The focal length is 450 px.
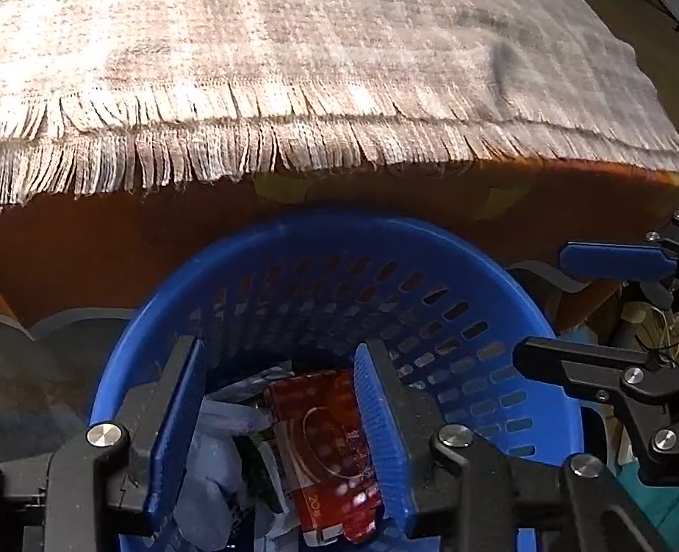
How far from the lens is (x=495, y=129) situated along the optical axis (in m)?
0.23

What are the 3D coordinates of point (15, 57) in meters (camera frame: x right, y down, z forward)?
(-0.143, -0.097, 0.147)

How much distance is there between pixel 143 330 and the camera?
0.583 ft

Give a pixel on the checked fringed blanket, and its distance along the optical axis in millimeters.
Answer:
(349, 14), 226 millimeters

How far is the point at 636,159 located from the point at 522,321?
0.17 m

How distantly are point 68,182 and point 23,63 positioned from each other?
71mm

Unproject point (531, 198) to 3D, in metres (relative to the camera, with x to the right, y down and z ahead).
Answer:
(0.122, -0.046, 0.265)

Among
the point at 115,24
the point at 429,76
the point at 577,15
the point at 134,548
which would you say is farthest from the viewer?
the point at 577,15

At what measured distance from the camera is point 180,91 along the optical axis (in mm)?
168

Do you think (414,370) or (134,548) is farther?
(414,370)

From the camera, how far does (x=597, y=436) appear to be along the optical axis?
0.50 metres

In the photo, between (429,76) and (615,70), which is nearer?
(429,76)

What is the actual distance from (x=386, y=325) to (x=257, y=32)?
0.22 meters

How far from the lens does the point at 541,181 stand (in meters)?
0.25

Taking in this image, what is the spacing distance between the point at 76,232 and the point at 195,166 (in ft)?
0.23

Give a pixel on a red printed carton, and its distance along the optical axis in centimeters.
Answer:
(335, 468), 36.1 centimeters

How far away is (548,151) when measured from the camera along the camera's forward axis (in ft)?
0.78

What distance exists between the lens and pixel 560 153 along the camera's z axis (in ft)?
0.80

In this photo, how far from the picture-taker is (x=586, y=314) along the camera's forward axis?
54.1 centimetres
